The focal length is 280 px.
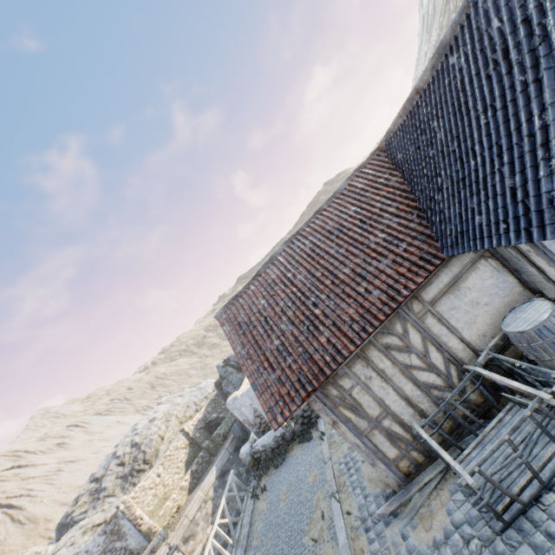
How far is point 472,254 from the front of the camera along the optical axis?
20.0 ft

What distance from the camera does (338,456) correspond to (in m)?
8.95

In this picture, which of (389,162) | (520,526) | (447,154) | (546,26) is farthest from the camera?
(389,162)

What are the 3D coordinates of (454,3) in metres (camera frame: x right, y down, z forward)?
(46.53, -72.02, 72.81)

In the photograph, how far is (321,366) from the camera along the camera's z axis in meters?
6.25

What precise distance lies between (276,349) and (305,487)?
538 centimetres

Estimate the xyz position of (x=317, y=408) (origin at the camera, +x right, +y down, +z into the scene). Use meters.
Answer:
(0.91, 2.93, 6.23)

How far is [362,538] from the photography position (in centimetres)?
604

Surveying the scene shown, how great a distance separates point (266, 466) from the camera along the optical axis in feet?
39.8

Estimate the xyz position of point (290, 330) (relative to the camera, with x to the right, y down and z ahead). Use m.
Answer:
(0.35, 1.40, 7.29)

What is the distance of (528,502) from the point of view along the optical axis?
13.7 feet

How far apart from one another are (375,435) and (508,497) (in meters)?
2.32

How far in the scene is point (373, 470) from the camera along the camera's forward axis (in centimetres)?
730

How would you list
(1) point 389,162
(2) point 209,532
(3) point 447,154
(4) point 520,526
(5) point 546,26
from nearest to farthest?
(5) point 546,26, (4) point 520,526, (3) point 447,154, (1) point 389,162, (2) point 209,532

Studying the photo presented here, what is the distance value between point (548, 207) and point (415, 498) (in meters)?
5.89

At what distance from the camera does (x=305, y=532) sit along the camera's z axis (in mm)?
7508

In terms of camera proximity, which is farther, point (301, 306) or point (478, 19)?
point (301, 306)

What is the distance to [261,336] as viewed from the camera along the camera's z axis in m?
7.78

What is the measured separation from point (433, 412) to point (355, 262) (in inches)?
150

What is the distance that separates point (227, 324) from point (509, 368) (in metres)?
7.00

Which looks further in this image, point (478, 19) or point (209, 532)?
point (209, 532)

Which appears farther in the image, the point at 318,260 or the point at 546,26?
the point at 318,260

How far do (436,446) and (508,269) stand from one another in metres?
4.02
